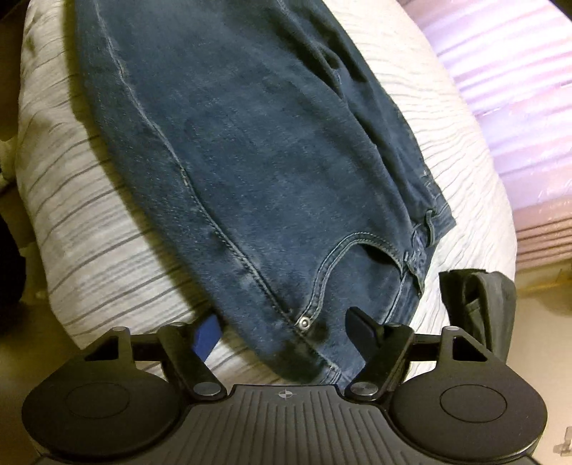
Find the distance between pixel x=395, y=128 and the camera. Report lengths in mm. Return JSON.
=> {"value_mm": 325}
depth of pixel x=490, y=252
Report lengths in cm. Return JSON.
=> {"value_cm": 57.6}
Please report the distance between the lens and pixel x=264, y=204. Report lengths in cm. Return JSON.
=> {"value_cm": 17.9}
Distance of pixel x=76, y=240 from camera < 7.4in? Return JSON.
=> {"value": true}
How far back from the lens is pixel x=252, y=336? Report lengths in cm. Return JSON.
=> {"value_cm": 15.8}
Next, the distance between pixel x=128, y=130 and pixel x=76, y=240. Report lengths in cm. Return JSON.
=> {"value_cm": 7.0}
